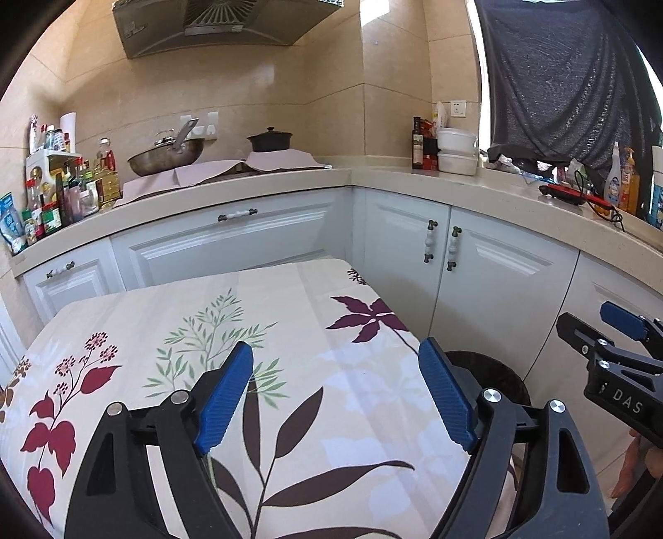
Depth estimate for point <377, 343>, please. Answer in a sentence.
The distance between the camera and point <377, 343> comes out to 31.4 centimeters.

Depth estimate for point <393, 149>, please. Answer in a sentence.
The distance between the camera and point <393, 149> comes out to 97.7 centimeters.

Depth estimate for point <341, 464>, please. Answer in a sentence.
The distance between the camera and point <341, 464> comes out to 17.4 centimeters.

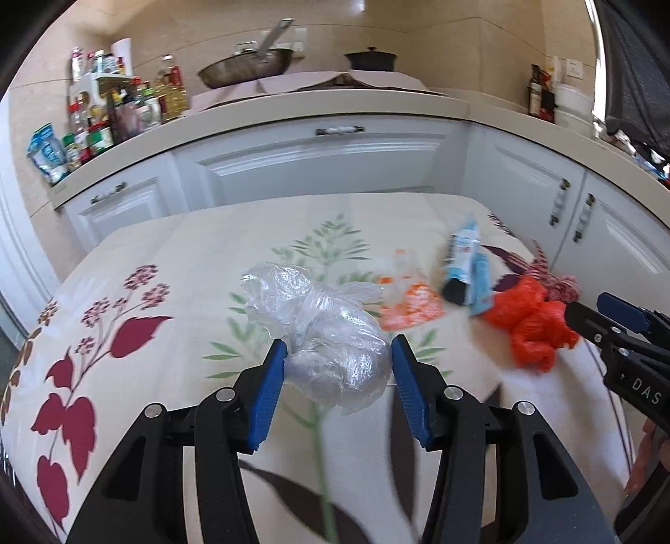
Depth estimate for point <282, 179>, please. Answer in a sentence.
The distance between the camera and point <282, 179> comes out to 57.7 centimeters.

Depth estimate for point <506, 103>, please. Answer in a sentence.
The distance between the camera and point <506, 103> comes out to 60.8 centimeters.

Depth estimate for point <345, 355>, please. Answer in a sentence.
The distance between the camera and point <345, 355> comes out to 10.9 centimeters.

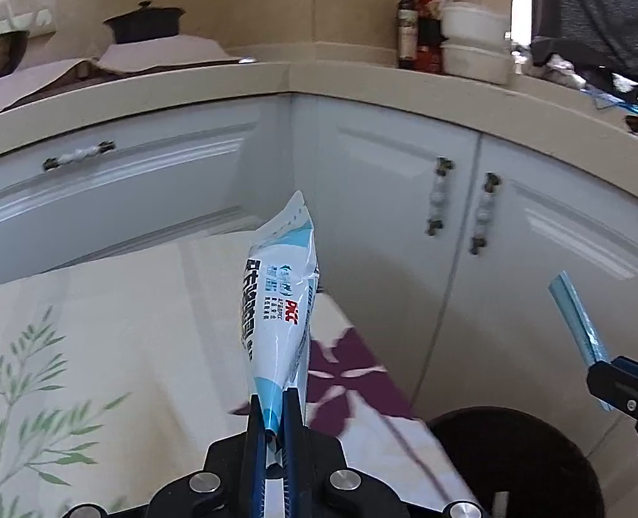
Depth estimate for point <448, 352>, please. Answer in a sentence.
The distance between the camera and point <448, 352> comes out to 62.8 centimeters.

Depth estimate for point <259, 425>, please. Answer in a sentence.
The distance between the camera and point <259, 425> comes out to 9.5 centimeters.

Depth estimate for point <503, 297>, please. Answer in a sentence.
The distance between the camera and point <503, 297> comes out to 51.5 centimeters.

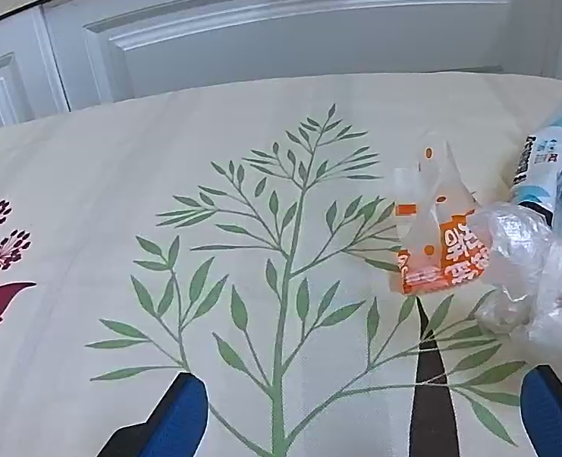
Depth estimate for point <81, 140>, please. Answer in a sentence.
The distance between the camera and point <81, 140> comes out to 38.2 centimeters.

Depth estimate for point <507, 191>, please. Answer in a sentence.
The distance between the camera and point <507, 191> comes out to 24.5 centimeters.

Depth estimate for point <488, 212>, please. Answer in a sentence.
The distance between the camera and point <488, 212> comes out to 15.2 centimeters.

